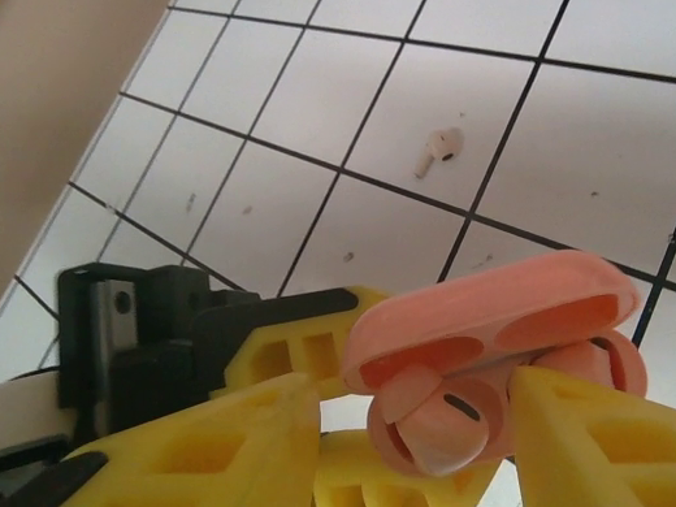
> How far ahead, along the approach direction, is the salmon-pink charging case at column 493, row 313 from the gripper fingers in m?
Close to 0.007 metres.
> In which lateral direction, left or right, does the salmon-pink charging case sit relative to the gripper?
Looks like right.
